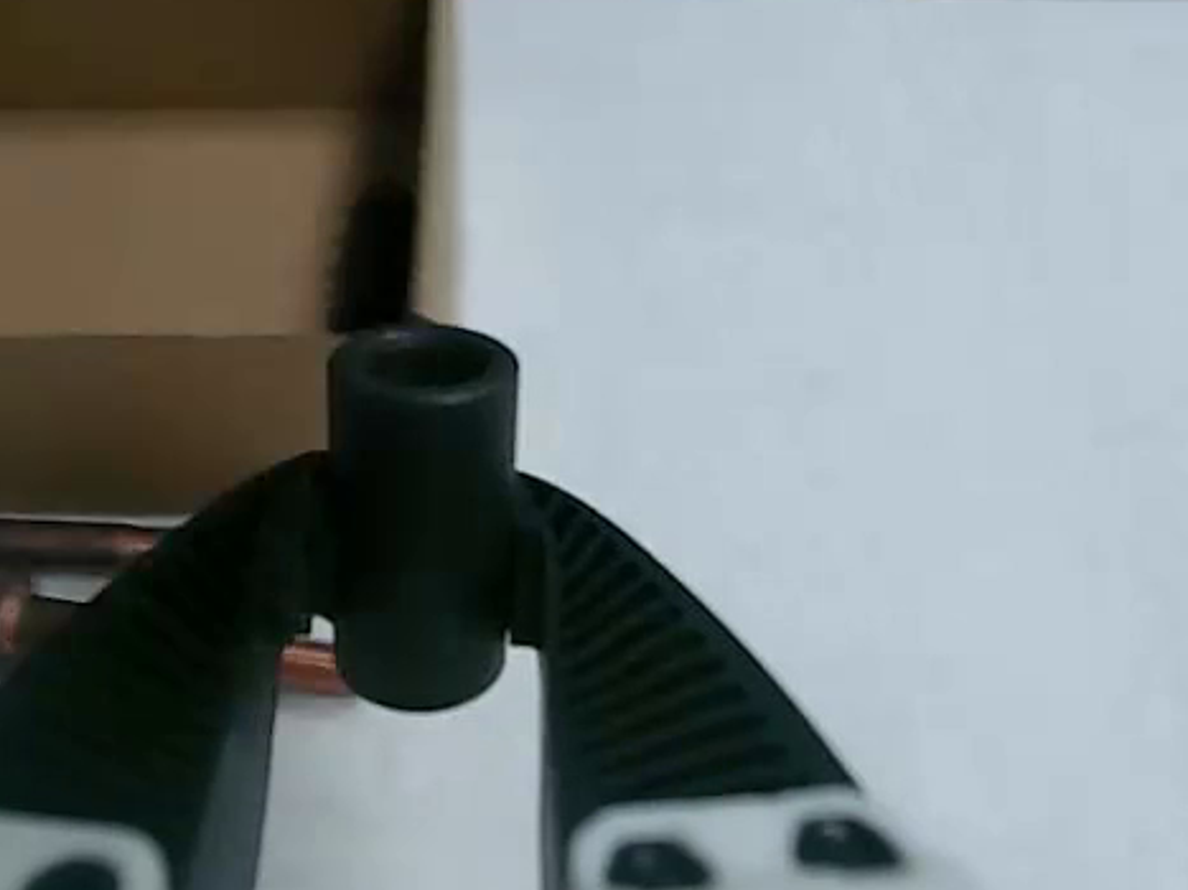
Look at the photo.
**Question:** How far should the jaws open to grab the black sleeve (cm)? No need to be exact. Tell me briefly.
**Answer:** 2 centimetres wide.

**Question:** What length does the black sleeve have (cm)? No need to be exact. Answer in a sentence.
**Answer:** That's around 4 centimetres.

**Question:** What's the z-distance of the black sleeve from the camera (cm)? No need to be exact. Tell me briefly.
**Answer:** 11 centimetres.

